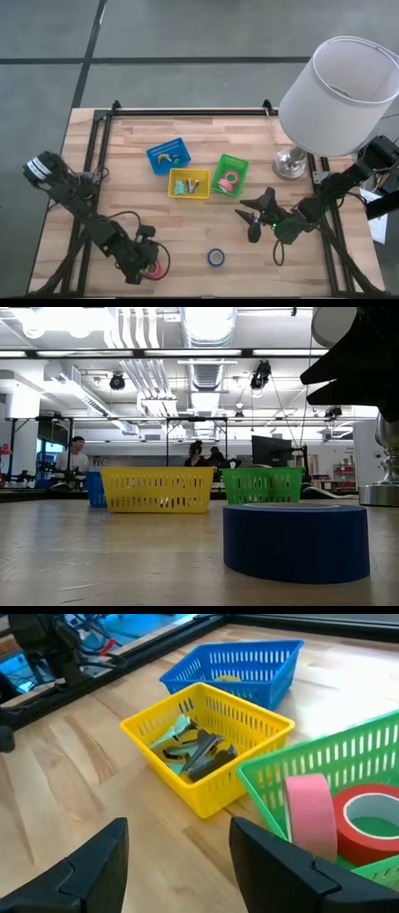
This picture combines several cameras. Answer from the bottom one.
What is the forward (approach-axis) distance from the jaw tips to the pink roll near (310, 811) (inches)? Depth-wise, along the approach, the pink roll near (310, 811) lies in front of the fingers by 3.3 inches.
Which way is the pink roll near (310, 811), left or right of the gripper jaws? To reach the pink roll near (310, 811), the hand has to go right.
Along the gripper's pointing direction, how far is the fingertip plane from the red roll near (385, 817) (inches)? The gripper's remaining advance to be level with the red roll near (385, 817) is 4.3 inches.
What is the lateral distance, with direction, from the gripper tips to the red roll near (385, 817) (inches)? Taken left-right from the claw, the red roll near (385, 817) is located 6.2 inches right.
